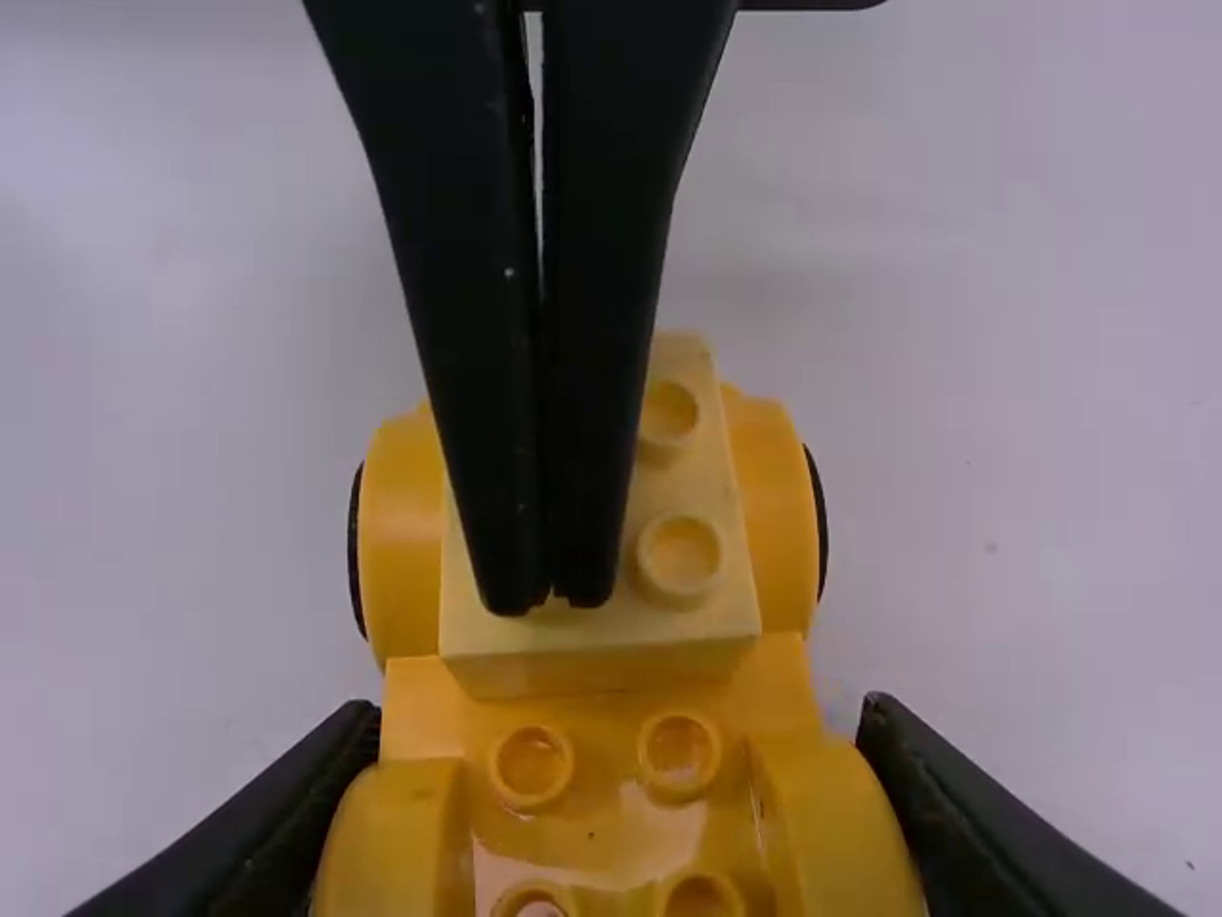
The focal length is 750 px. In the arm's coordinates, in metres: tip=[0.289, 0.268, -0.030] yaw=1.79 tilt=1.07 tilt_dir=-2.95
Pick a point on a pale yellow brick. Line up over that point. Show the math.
Pale yellow brick: at (650, 621)
Spot straight below the gripper: (618, 742)
Gap right in the picture: about 0.003 m
Gap up in the picture: about 0.004 m
Picture right, in the arm's axes = (cos(yaw), sin(yaw)) = (cos(1.79), sin(1.79)) = (-0.217, 0.976)
Picture up, in the arm's axes = (-sin(yaw), cos(yaw)) = (-0.976, -0.217)
Move = gap right * picture right + gap up * picture up = 0.003 * (-0.217, 0.976) + 0.004 * (-0.976, -0.217) = (-0.005, 0.002) m
New position = tip + move = (0.289, 0.268) + (-0.005, 0.002) = (0.284, 0.270) m
Distance to move = sqrt((-0.005)^2 + 0.002^2) = 0.005 m
Lined up before the move (within 0.02 m)? 0.005 < 0.02, so yes
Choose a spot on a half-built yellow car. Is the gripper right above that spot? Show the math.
Half-built yellow car: at (596, 841)
Spot straight below the gripper: (618, 742)
Gap right in the picture: about -0.002 m
Gap up in the picture: about -0.013 m
Picture right, in the arm's axes = (cos(yaw), sin(yaw)) = (cos(1.79), sin(1.79)) = (-0.217, 0.976)
Picture up, in the arm's axes = (-sin(yaw), cos(yaw)) = (-0.976, -0.217)
Move = gap right * picture right + gap up * picture up = -0.002 * (-0.217, 0.976) + (-0.013) * (-0.976, -0.217) = (0.013, 0.001) m
New position = tip + move = (0.289, 0.268) + (0.013, 0.001) = (0.302, 0.269) m
Distance to move = sqrt(0.013^2 + 0.001^2) = 0.013 m
Lined up (within 0.02 m)? 0.013 < 0.02, so yes
